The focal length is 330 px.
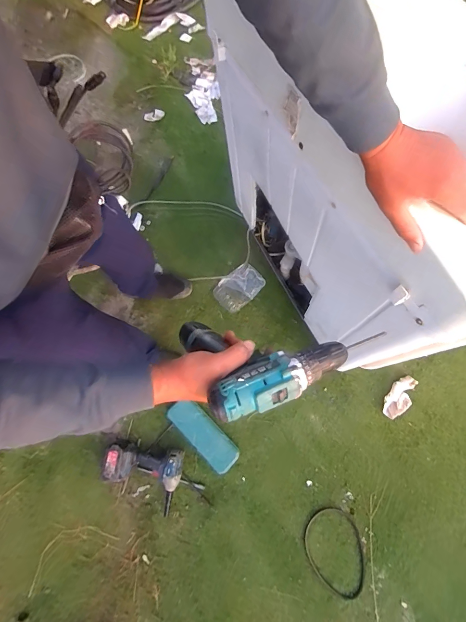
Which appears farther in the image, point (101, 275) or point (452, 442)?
point (101, 275)

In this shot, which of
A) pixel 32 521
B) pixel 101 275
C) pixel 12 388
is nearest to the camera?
pixel 12 388

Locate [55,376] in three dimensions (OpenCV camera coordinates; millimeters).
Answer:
(-195, 70, 396)

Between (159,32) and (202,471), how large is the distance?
2.317 m

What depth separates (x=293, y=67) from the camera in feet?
0.970

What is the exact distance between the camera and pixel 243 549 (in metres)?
1.158

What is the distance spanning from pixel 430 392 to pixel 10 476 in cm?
153.2

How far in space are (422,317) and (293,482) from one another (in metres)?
0.957

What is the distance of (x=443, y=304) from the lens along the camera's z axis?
15.81 inches

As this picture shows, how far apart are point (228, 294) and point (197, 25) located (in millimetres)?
1628

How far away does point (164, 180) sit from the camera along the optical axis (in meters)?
1.574

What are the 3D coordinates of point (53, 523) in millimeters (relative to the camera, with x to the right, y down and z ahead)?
(-598, 711, 1247)

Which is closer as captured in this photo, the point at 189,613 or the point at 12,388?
the point at 12,388

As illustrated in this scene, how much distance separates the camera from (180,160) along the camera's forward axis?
1601 millimetres

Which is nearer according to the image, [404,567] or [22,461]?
[404,567]

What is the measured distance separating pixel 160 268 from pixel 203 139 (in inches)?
28.44

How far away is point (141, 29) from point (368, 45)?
226.9 cm

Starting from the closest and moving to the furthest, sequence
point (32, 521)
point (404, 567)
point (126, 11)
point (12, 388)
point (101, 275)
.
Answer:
point (12, 388) < point (404, 567) < point (32, 521) < point (101, 275) < point (126, 11)

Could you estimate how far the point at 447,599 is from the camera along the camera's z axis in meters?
1.085

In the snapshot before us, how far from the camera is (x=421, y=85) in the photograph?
710 mm

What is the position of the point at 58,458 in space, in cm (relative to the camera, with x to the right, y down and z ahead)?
(-62.2, 52.5, 131.3)

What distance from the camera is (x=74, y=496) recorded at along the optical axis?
1.254 m

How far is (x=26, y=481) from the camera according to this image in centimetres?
128.3
